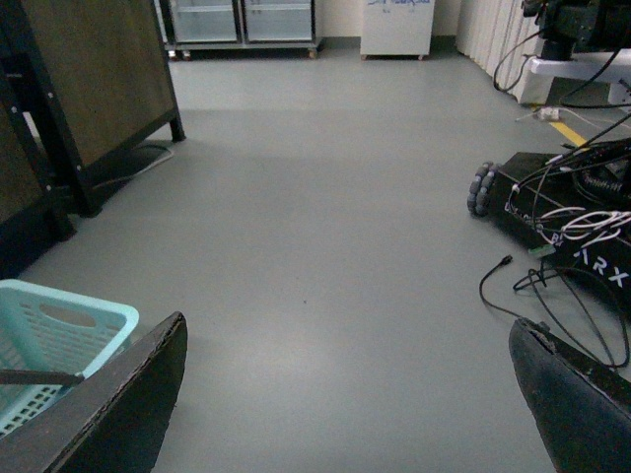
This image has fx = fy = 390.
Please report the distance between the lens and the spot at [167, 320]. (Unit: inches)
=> Around 3.7 inches
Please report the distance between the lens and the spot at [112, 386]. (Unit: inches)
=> Around 2.8 inches
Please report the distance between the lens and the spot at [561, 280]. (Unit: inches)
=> Around 34.4 inches
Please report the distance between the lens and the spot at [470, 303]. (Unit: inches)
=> Around 33.1 inches
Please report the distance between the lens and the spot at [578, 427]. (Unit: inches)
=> Around 3.0 inches
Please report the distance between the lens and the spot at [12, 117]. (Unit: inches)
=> Around 36.4 inches
